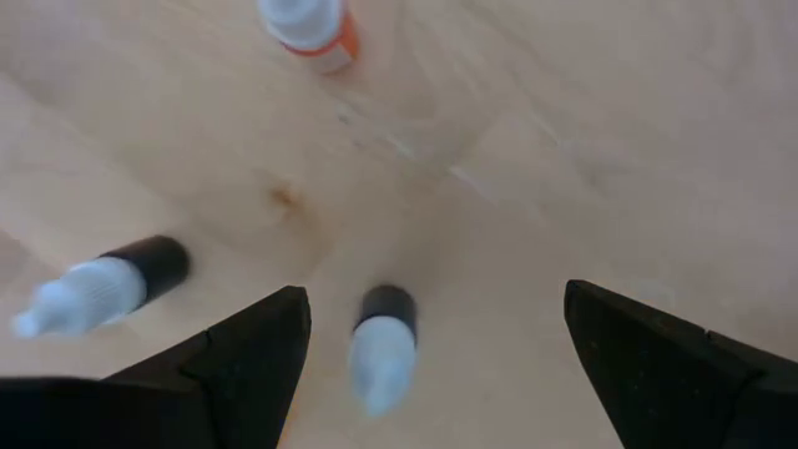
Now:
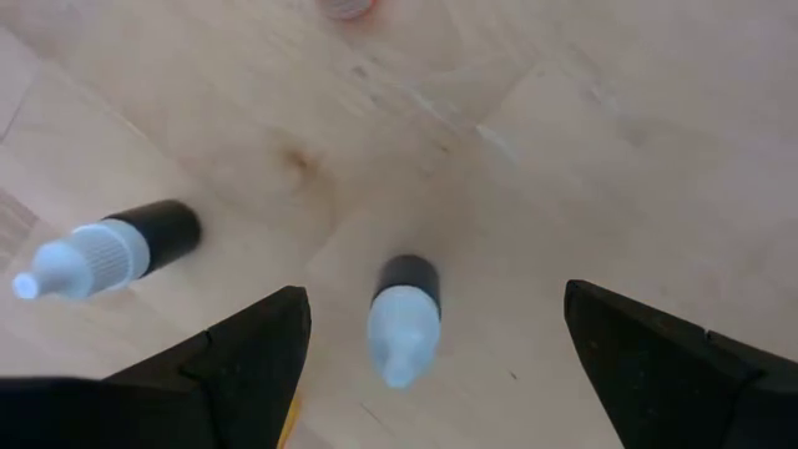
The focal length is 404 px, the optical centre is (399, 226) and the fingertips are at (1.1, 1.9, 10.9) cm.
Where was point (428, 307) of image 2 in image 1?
[406, 336]
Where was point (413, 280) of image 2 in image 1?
[391, 310]
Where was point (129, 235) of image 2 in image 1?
[122, 271]
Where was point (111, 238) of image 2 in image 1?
[106, 276]
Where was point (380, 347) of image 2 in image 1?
[363, 374]
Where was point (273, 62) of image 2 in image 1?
[261, 112]
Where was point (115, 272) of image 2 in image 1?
[108, 308]
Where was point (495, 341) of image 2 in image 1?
[471, 366]
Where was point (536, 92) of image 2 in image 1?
[504, 139]
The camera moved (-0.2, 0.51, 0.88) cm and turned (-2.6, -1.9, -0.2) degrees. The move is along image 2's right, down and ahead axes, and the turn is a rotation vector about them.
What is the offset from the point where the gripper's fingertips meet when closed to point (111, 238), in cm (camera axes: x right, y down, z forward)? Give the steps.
In image 1: (106, 276)
Lens distortion: small
With the camera's turn undone = (106, 276) rotated by (2.6, 1.9, 0.2) degrees = (127, 256)
Parallax in y = 256 - 238 = 18 px
Pixels from centre = 256 - 226 = 30 px
Depth = (focal length · move down - pixels from centre · move ahead) / parallax = (404 · 0.51 - 30 · 0.88) / 18 = (206.04 - 26.4) / 18 = 179.64 / 18 = 10.0 cm
Right of the camera = (x - centre x) · depth / focal length = (111 - 399) · 10.0 / 404 = -7.1 cm
Down from the camera = (y - centre y) · depth / focal length = (238 - 226) · 10.0 / 404 = 0.3 cm
From the fingertips = (right, down, depth) - fingertips = (-7.1, 0.3, 10.0) - (1.1, 1.9, 10.9) = (-8.2, -1.6, -0.9) cm
Is that point where the fingertips would close? no
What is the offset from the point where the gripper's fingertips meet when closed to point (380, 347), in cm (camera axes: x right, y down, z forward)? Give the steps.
In image 1: (363, 374)
Lens distortion: small
With the camera's turn undone = (363, 374) rotated by (2.6, 1.9, 0.2) degrees = (376, 353)
Parallax in y = 353 - 347 = 6 px, too small to triangulate
Estimated depth ≈ 9.9 cm
Right of the camera = (x - centre x) · depth / focal length = (380 - 399) · 9.9 / 404 = -0.5 cm
Down from the camera = (y - centre y) · depth / focal length = (347 - 226) · 9.9 / 404 = 3.0 cm
From the fingertips = (right, down, depth) - fingertips = (-0.5, 3.0, 9.9) - (1.1, 1.9, 10.9) = (-1.6, 1.1, -1.0) cm
Is that point where the fingertips would close? yes
